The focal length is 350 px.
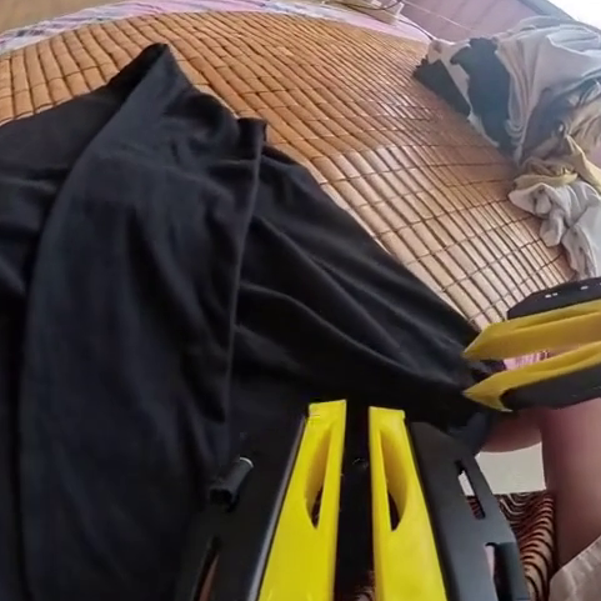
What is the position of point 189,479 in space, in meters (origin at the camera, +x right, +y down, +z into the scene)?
(-0.064, 0.092, 0.171)

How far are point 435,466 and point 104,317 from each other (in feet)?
0.649

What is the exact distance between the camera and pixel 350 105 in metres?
0.487

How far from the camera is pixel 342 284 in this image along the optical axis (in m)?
0.268

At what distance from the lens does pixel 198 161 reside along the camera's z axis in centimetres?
29.9

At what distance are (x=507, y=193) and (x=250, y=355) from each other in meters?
0.502

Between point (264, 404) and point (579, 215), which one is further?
point (579, 215)

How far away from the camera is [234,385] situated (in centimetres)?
20.8

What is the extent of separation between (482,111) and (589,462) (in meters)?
0.636

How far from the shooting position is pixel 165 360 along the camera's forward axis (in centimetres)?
20.2

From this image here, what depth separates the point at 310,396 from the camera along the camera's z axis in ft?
0.716

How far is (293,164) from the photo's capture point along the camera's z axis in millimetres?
335

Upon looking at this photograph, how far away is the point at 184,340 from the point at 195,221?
8.6cm

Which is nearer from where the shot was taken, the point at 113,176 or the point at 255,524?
the point at 255,524

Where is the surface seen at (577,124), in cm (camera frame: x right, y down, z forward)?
(42.0, -32.7, 43.9)

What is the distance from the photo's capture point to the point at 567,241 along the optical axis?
46.2 cm

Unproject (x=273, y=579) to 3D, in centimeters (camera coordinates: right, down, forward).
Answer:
(-0.8, 5.4, 5.5)

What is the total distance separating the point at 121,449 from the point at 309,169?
304 mm

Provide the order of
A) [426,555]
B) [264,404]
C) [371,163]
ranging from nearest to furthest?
[426,555] < [264,404] < [371,163]

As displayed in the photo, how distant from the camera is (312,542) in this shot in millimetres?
63

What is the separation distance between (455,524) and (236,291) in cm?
19.1

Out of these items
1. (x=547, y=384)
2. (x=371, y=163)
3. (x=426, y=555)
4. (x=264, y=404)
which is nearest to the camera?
(x=426, y=555)
